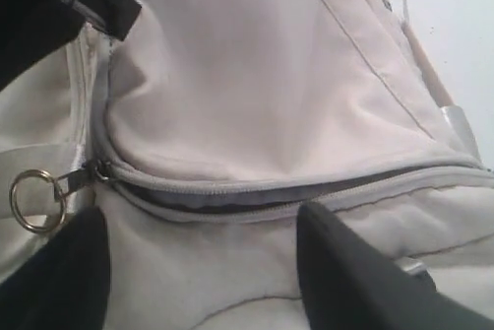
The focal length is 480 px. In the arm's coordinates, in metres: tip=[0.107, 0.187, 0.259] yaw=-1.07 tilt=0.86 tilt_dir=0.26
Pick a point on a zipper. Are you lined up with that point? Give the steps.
Zipper: pixel (275, 192)
Where the gripper would land if it went straight down: (117, 303)
Offset right in the image: about 0.080 m
Offset up in the image: about 0.058 m
Image right, in the arm's axes = (cos(yaw), sin(yaw)) = (cos(-1.07), sin(-1.07)) = (0.480, -0.877)
Image up, in the arm's axes = (-sin(yaw), cos(yaw)) = (0.877, 0.480)
Move = offset right * image right + offset up * image up = 0.080 * (0.480, -0.877) + 0.058 * (0.877, 0.480) = (0.089, -0.042) m
New position = tip + move = (0.107, 0.187) + (0.089, -0.042) = (0.196, 0.145) m
Length of the move = sqrt(0.089^2 + (-0.042)^2) = 0.098 m
Lined up (within 0.02 m)? 0.098 >= 0.02, so no
